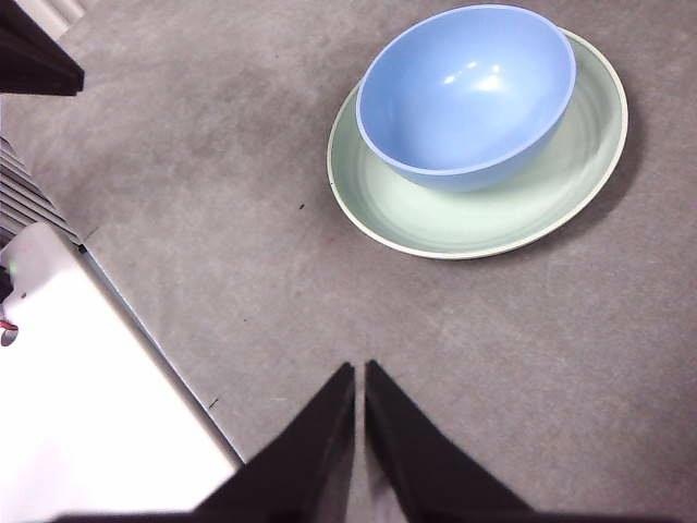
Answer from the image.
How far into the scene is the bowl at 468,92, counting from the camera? About 14.1 inches.
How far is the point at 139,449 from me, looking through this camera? About 13.3 inches.
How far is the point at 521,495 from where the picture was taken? About 10.0 inches.
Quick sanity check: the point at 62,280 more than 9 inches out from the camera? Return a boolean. True
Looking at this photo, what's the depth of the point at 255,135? About 17.2 inches.
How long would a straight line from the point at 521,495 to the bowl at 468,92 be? About 10.4 inches.
